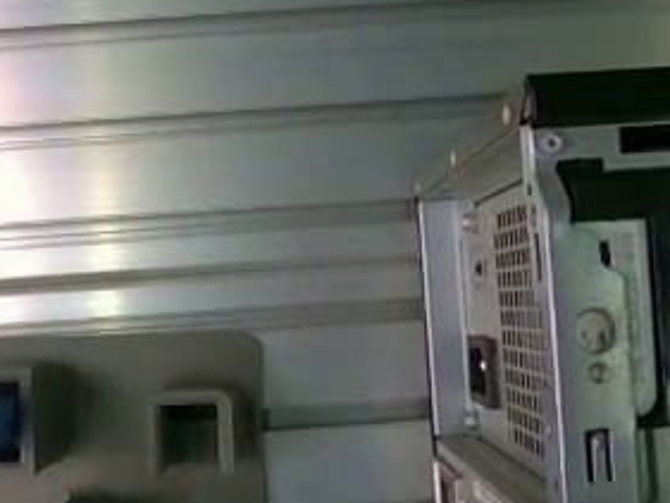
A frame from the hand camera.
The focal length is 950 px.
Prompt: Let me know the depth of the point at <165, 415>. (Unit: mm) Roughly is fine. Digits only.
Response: 333

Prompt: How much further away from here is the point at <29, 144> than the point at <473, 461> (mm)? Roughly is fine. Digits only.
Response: 61

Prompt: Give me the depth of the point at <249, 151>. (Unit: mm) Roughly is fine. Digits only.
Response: 378

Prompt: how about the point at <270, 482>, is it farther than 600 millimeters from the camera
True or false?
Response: false

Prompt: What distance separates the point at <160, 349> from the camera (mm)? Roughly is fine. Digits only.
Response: 367

